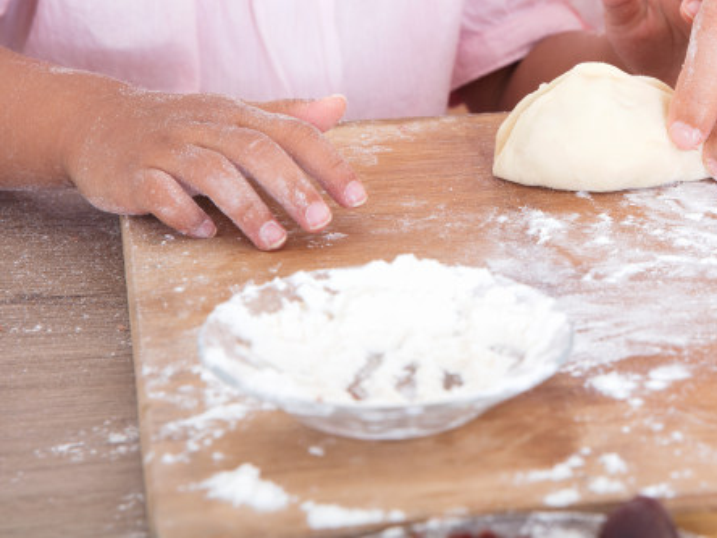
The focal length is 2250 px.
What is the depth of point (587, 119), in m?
0.787
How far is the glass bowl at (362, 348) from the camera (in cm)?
62.7
